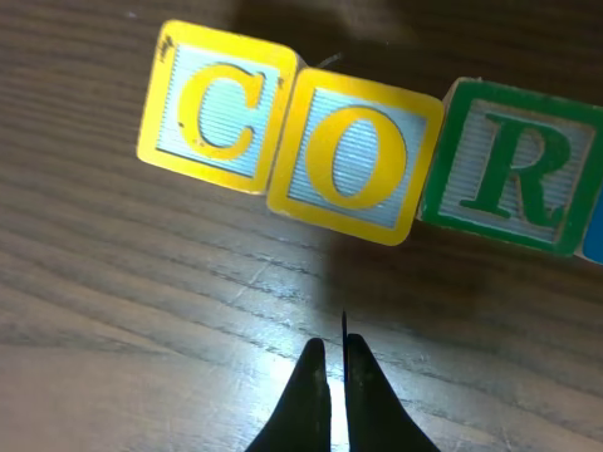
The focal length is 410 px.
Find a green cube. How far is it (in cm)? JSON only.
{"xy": [526, 139], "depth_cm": 7.4}
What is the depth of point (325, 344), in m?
0.117
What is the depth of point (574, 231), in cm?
7.5
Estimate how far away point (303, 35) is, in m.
0.107
